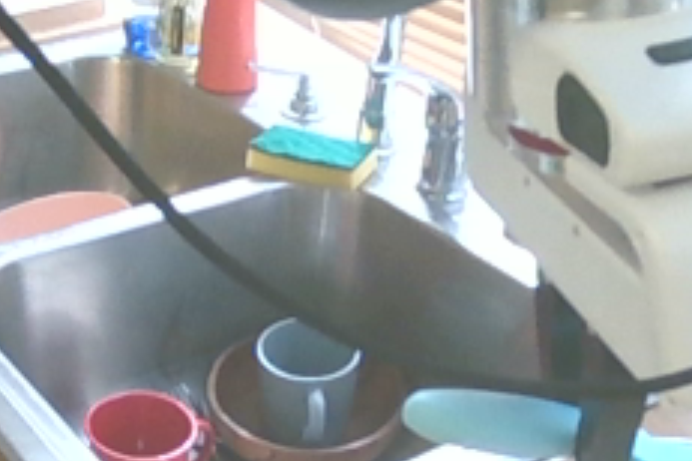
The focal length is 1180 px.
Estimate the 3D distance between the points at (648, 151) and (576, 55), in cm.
4.5
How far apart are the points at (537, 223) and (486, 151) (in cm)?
5.7
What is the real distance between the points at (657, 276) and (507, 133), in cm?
14.5
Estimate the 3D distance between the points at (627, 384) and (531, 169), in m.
0.092
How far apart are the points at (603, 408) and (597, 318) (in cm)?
5.7
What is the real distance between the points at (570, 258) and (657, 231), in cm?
8.6
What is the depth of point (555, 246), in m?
0.448
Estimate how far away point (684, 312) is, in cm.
35.7
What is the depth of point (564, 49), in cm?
36.8
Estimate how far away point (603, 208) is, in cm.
40.3
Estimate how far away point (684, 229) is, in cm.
34.9
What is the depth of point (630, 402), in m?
0.467
